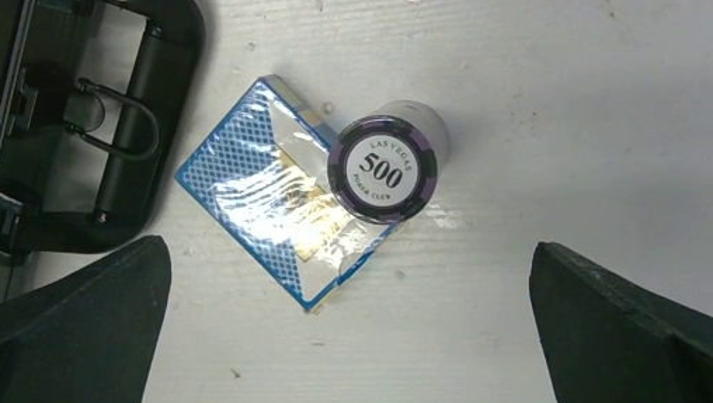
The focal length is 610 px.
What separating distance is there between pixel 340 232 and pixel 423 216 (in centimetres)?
4.2

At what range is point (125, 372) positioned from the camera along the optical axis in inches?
4.82

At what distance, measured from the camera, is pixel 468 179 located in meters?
0.281

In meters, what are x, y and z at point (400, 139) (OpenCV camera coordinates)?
(0.016, -0.022, 0.215)

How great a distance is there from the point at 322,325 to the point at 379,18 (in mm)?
153

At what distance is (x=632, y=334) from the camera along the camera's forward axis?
0.094 meters

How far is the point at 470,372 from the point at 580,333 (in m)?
0.196

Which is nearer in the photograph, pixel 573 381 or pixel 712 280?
pixel 573 381

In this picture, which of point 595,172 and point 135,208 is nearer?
point 595,172

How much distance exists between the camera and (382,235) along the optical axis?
27.3 centimetres

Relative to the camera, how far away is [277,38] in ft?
0.925

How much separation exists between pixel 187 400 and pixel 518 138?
0.225m

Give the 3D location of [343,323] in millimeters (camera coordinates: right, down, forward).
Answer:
(-7, 61, 310)

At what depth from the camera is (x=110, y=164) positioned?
286 millimetres

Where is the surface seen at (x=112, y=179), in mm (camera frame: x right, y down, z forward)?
(-115, -11, 288)

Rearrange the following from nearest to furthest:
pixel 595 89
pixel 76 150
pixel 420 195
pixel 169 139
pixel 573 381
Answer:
pixel 573 381 → pixel 420 195 → pixel 595 89 → pixel 169 139 → pixel 76 150

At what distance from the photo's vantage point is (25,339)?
8.6cm

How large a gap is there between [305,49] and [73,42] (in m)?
0.108

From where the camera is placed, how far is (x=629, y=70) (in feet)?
0.844

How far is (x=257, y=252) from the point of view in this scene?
0.939ft

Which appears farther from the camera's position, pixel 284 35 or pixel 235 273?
pixel 235 273

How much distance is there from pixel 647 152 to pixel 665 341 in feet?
0.662

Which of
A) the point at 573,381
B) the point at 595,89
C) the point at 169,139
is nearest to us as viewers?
the point at 573,381
